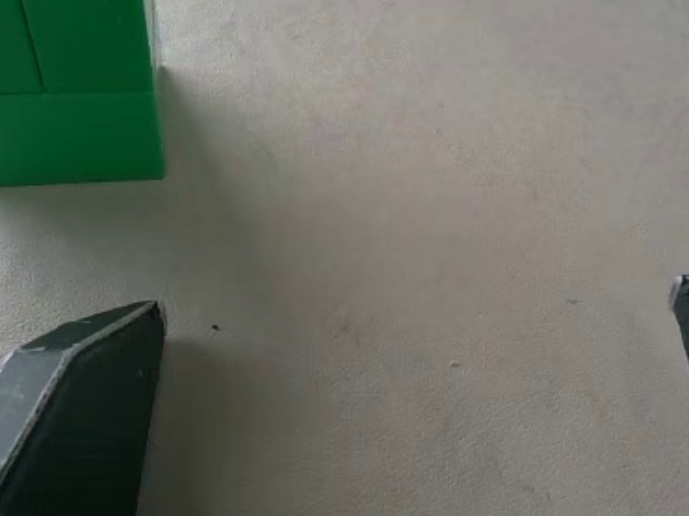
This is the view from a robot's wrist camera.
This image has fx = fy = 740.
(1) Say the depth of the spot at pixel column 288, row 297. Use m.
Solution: 0.113 m
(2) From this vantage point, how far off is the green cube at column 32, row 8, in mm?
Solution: 101 mm
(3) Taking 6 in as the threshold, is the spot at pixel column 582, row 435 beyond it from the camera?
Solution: No
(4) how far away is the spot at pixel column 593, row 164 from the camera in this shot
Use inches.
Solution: 5.4 in
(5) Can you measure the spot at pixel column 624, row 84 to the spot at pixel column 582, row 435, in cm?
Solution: 8.8 cm
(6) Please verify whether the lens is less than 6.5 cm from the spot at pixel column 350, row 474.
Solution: No
